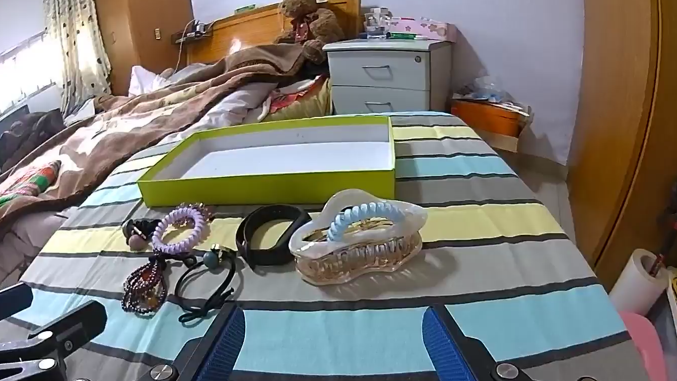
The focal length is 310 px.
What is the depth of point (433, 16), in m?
1.11
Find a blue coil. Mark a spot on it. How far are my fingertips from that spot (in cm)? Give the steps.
Where the fingertips would meet: at (333, 315), depth ≈ 12.9 cm
Blue coil: at (363, 212), depth ≈ 17.7 cm
Forward = object depth - fingertip depth = 17.7 - 12.9 = 4.8 cm
Right of the fingertips ≈ 1.7 cm
Down from the fingertips ≈ -4.6 cm
Straight-line distance = √(forward² + right² + down²) = √(4.8² + 1.7² + (-4.6)²) = 6.9 cm
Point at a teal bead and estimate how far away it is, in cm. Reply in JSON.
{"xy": [211, 259], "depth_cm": 22.0}
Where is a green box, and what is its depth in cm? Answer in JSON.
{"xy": [263, 187], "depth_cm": 27.2}
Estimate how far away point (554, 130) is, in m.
1.10
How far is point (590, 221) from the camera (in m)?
0.70
